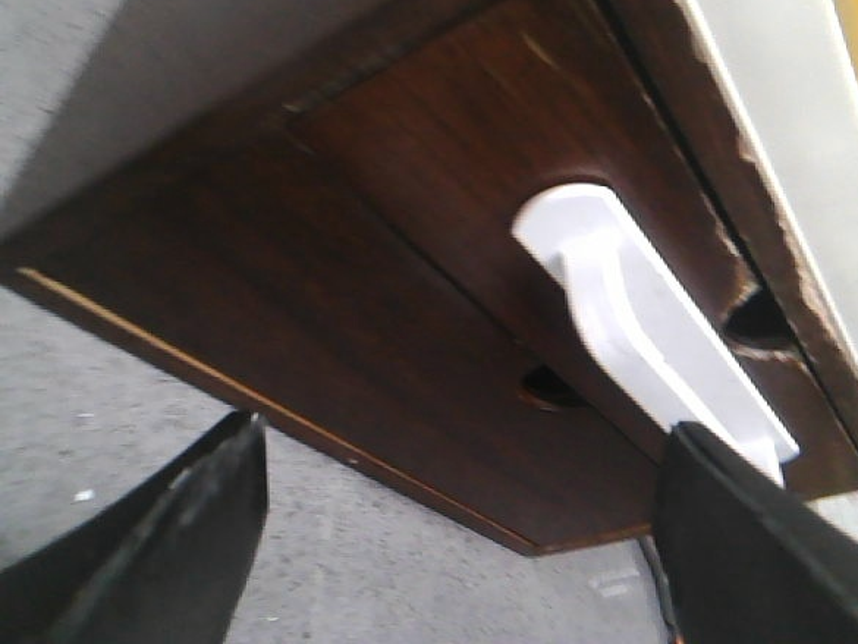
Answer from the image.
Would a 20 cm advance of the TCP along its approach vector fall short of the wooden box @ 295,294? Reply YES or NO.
NO.

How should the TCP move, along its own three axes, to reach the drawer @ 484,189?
The fingertips will meet the drawer @ 484,189 after a gripper-frame move of 0.6 cm right, 2.2 cm up and 9.3 cm forward.

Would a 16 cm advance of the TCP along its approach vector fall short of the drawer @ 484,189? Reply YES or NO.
NO.

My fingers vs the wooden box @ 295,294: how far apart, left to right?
With respect to the gripper tips, the lateral displacement of the wooden box @ 295,294 is 5.4 cm left.

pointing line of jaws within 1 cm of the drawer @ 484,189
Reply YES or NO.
NO.

